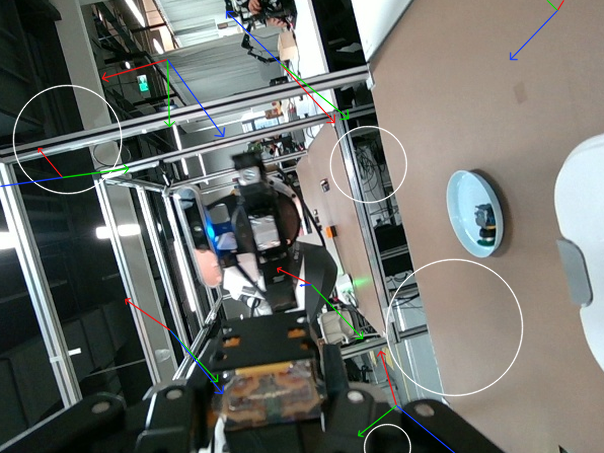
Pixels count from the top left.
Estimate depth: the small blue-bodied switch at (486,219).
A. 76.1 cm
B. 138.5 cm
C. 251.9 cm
A
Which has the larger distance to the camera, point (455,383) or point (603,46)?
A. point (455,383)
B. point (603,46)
A
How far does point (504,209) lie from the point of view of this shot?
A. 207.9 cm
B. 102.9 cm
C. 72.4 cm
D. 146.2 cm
C
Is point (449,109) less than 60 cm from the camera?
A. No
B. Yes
A
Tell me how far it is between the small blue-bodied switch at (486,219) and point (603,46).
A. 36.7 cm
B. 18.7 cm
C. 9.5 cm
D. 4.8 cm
A
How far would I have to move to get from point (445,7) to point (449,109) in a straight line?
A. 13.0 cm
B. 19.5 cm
B
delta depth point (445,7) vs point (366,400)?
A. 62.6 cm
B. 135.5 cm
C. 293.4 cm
A
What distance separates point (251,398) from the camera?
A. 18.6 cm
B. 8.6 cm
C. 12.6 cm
C
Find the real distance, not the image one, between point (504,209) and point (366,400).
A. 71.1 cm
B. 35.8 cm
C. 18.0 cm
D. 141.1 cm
A
